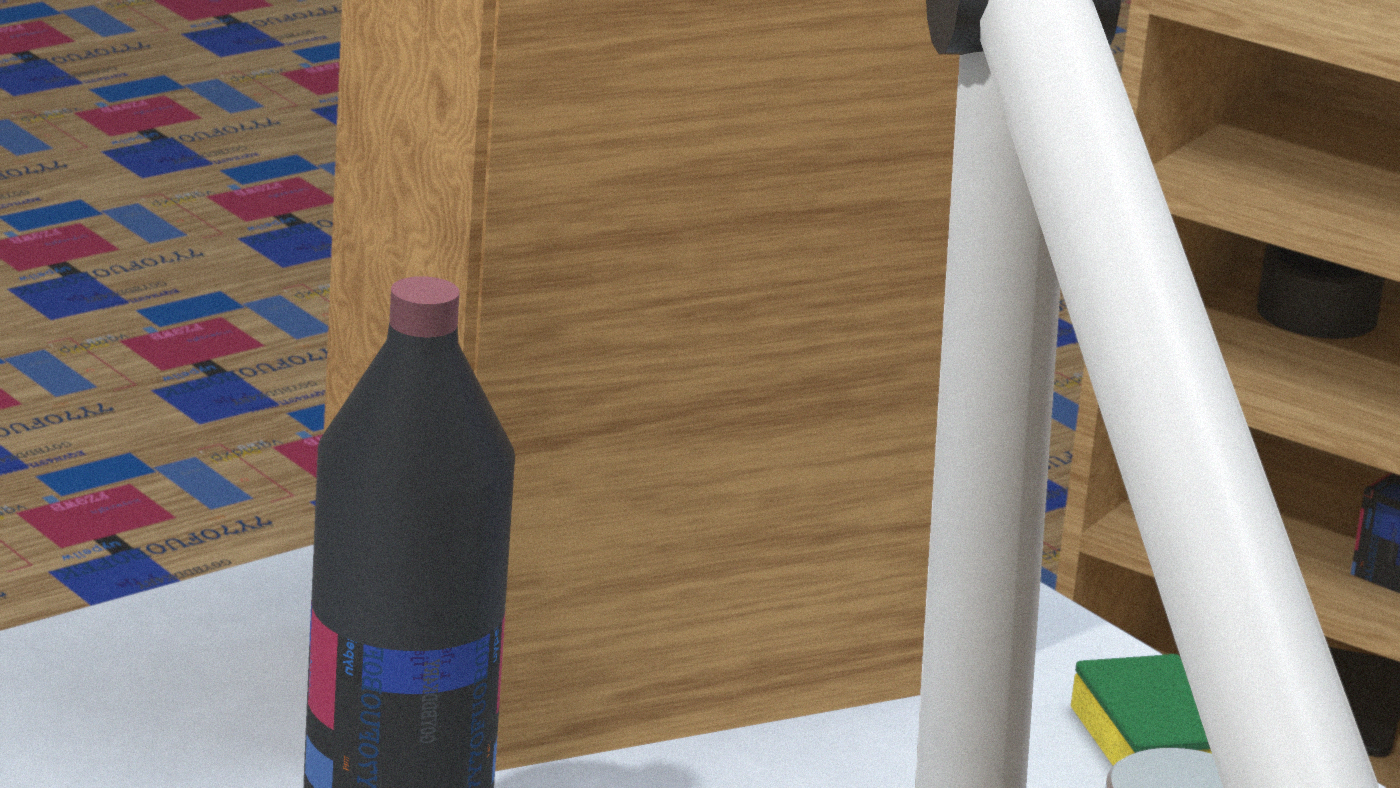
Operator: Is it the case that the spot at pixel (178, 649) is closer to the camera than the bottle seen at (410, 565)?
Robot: No.
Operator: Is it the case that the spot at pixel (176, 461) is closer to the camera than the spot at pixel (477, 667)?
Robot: No.
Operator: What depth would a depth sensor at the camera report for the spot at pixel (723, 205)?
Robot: Around 6.4 ft.
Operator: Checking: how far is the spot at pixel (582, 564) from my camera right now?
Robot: Somewhere near 6.6 ft.
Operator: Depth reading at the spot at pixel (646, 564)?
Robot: Estimated at 6.7 ft.
